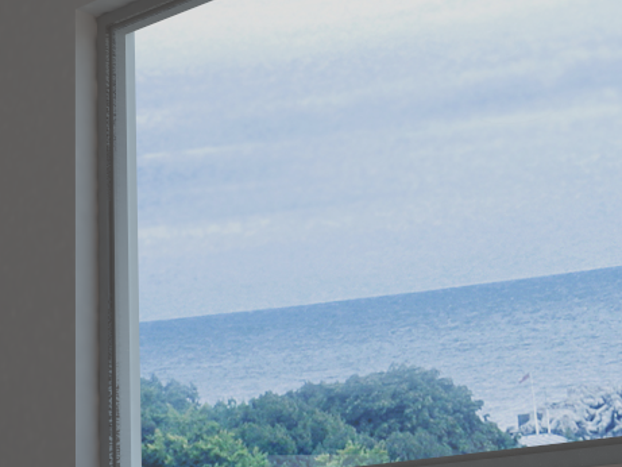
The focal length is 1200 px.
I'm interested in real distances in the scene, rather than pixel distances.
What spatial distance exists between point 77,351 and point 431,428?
4.52ft

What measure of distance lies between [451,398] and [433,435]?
0.11 metres

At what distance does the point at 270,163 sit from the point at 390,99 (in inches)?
19.6

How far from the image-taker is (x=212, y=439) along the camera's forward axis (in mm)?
3895

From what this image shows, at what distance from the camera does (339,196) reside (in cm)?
371

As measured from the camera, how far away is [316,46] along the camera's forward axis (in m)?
3.86

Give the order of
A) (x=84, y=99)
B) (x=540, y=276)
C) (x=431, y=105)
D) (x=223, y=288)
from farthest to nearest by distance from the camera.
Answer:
1. (x=84, y=99)
2. (x=223, y=288)
3. (x=431, y=105)
4. (x=540, y=276)

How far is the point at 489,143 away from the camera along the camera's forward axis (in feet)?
11.1

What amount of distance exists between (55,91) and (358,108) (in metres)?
1.31

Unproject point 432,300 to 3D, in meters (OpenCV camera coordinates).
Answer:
(0.35, 0.19, 3.45)

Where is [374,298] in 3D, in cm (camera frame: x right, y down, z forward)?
(19, 19, 358)

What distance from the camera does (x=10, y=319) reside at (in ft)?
14.5

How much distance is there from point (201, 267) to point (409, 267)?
2.74ft

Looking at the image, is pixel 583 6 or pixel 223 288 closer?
pixel 583 6

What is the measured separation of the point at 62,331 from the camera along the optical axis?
422 centimetres

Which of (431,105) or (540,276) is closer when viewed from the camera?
(540,276)

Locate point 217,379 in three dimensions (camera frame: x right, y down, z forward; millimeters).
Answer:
(-294, 466, 3916)

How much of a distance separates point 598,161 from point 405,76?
72 centimetres

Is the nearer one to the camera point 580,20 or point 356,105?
point 580,20

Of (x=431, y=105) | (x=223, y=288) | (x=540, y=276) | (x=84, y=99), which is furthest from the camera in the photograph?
(x=84, y=99)

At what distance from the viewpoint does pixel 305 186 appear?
381 cm

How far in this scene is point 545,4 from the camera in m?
3.34

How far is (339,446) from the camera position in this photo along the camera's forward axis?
141 inches
